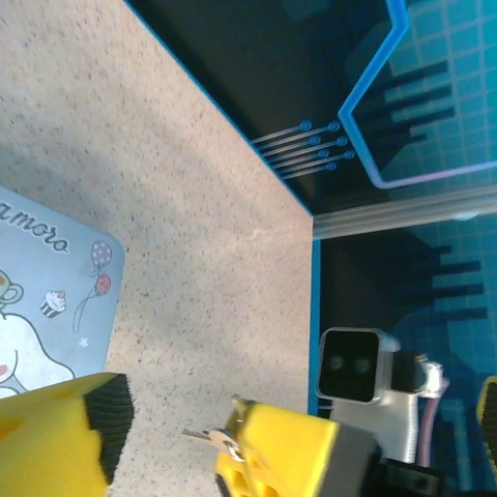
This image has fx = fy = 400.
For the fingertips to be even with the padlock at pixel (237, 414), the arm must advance 1.7 in.
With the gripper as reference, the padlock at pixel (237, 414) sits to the left.
